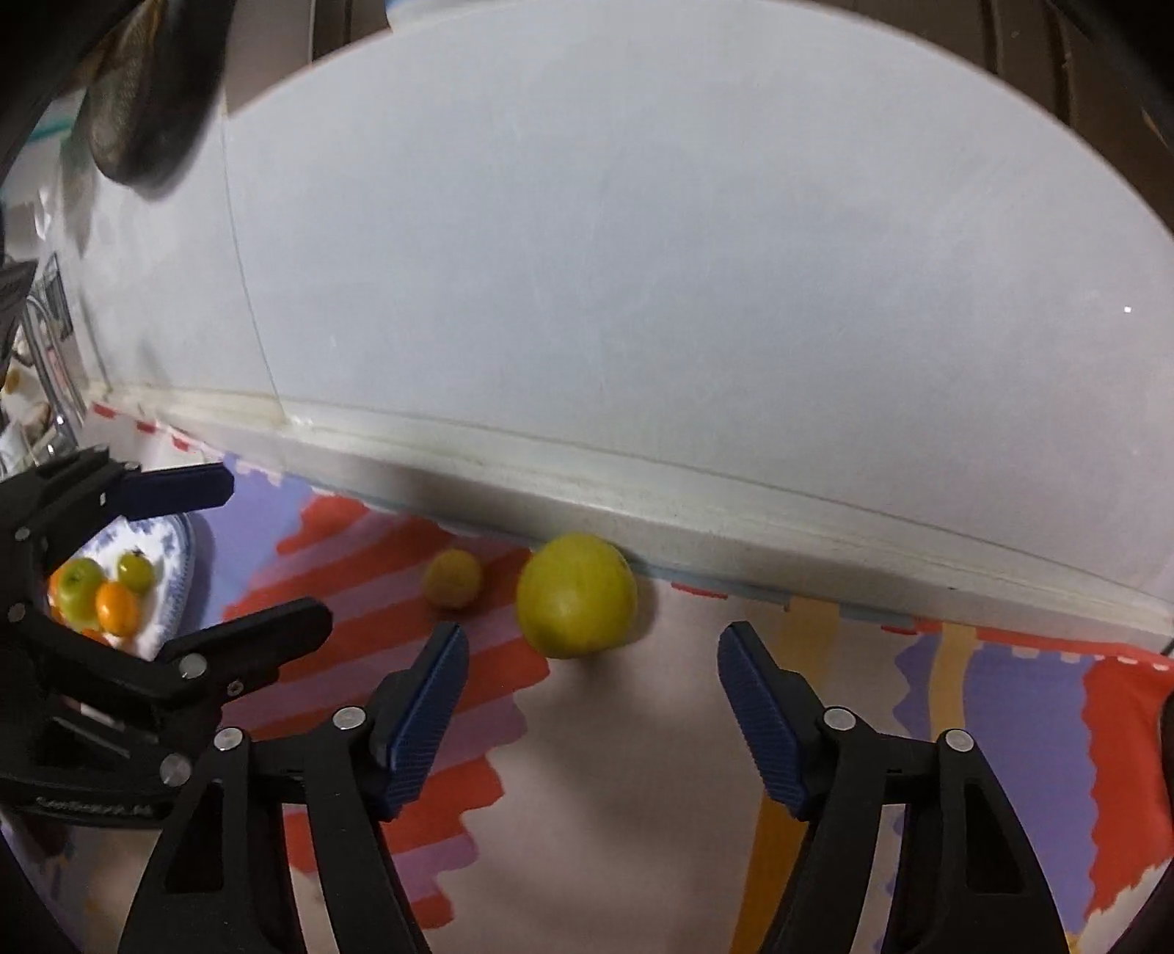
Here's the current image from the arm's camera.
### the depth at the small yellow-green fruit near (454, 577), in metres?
about 0.190 m

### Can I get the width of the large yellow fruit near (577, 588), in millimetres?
about 46 mm

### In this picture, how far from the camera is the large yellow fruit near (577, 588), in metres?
about 0.161 m

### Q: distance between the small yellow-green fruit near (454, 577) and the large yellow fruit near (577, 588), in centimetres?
about 6.2 cm

